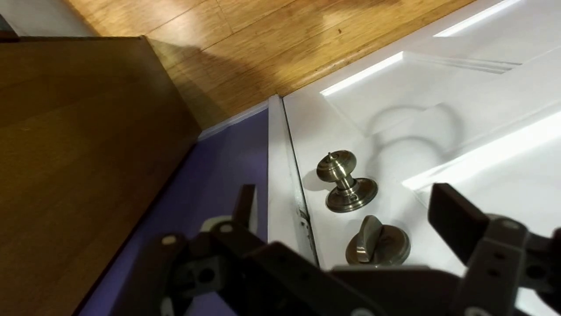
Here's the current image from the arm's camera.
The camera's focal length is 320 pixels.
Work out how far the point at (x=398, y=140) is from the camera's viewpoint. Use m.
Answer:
0.491 m, roughly.
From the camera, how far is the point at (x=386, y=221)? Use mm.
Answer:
Close to 337 mm.
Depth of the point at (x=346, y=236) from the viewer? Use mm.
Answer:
It's roughly 346 mm from the lens.
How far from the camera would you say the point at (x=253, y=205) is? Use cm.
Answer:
The depth is 13.9 cm.
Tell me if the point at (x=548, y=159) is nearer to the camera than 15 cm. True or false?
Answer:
false
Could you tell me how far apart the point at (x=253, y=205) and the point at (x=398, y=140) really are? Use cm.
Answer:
40.3 cm or so.
